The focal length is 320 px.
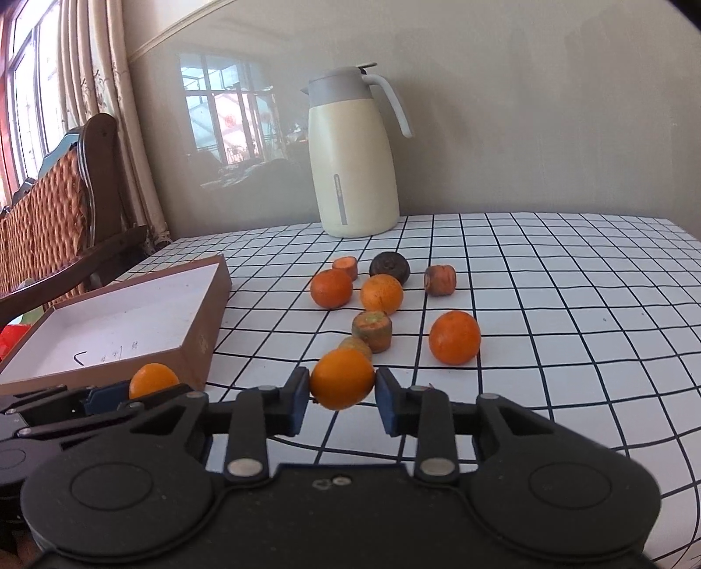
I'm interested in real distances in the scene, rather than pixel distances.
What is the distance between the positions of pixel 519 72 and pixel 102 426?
26.55 inches

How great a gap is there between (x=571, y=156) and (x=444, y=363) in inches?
19.96

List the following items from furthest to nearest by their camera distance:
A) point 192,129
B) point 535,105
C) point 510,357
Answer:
1. point 192,129
2. point 535,105
3. point 510,357

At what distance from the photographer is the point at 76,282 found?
20.29 inches

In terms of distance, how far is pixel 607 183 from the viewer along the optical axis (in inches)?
17.22

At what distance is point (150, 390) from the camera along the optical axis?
0.153m

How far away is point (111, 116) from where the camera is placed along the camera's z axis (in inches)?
22.99

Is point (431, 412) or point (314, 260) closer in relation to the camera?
point (431, 412)

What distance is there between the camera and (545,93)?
1.334ft

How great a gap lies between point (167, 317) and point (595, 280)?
0.500 metres

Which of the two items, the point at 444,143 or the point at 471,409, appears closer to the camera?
the point at 471,409

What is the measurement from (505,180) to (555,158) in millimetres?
111

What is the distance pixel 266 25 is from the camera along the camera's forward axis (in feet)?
1.549

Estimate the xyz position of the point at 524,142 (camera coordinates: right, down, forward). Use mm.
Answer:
(319, -273, 465)

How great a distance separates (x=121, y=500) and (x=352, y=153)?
0.473 meters

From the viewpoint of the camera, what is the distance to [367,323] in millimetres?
253

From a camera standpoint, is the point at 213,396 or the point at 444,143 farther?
the point at 444,143

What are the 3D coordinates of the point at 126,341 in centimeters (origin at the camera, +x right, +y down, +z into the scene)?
(-25.9, 5.2, 32.7)

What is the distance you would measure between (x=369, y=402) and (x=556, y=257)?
30.4 centimetres

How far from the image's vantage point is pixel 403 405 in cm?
9.6

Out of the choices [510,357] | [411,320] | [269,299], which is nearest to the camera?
[510,357]

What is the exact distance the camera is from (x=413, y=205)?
0.585m

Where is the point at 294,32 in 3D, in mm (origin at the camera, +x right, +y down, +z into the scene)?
(-94, -512, 471)
